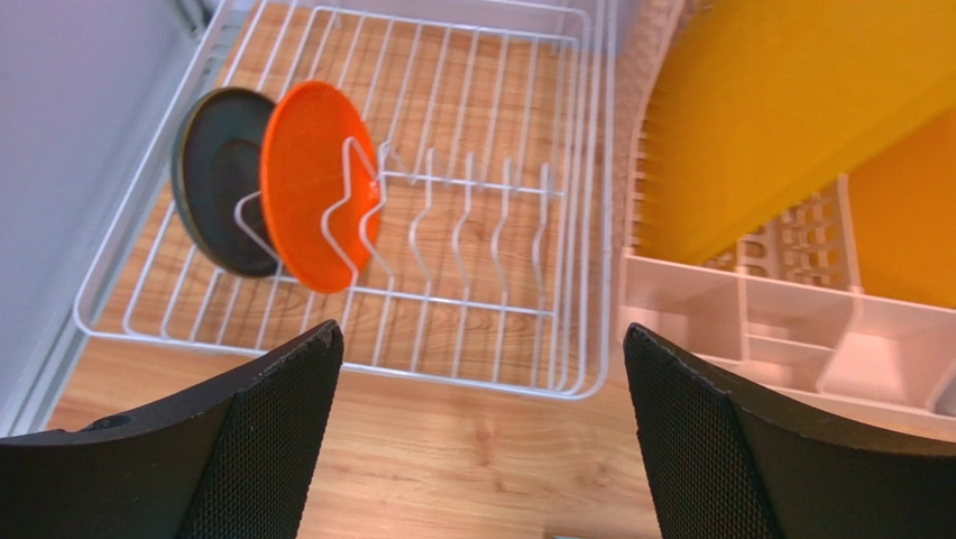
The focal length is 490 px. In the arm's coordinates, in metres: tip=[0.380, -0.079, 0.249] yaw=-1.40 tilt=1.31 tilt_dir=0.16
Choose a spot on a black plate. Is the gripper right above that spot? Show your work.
Black plate: at (213, 191)
Going straight down, the gripper lands at: (469, 431)
Gap right in the picture ≈ -0.183 m
Gap up in the picture ≈ 0.145 m
Picture right, in the arm's axes = (cos(yaw), sin(yaw)) = (cos(-1.40), sin(-1.40)) = (0.170, -0.985)
Picture up, in the arm's axes = (-sin(yaw), cos(yaw)) = (0.985, 0.170)
Move = gap right × picture right + gap up × picture up = -0.183 × (0.170, -0.985) + 0.145 × (0.985, 0.170) = (0.112, 0.205) m
Target = tip + move = (0.380, -0.079) + (0.112, 0.205) = (0.492, 0.126) m
Distance to move = √(0.112² + 0.205²) = 0.234 m
Lined up (within 0.02 m)? 0.234 ≥ 0.02, so no
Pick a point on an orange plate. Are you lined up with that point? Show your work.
Orange plate: at (309, 191)
Going straight down, the gripper lands at: (469, 431)
Gap right in the picture ≈ -0.116 m
Gap up in the picture ≈ 0.146 m
Picture right, in the arm's axes = (cos(yaw), sin(yaw)) = (cos(-1.40), sin(-1.40)) = (0.170, -0.985)
Picture up, in the arm's axes = (-sin(yaw), cos(yaw)) = (0.985, 0.170)
Move = gap right × picture right + gap up × picture up = -0.116 × (0.170, -0.985) + 0.146 × (0.985, 0.170) = (0.124, 0.139) m
Target = tip + move = (0.380, -0.079) + (0.124, 0.139) = (0.504, 0.060) m
Distance to move = √(0.124² + 0.139²) = 0.186 m
Lined up (within 0.02 m)? 0.186 ≥ 0.02, so no
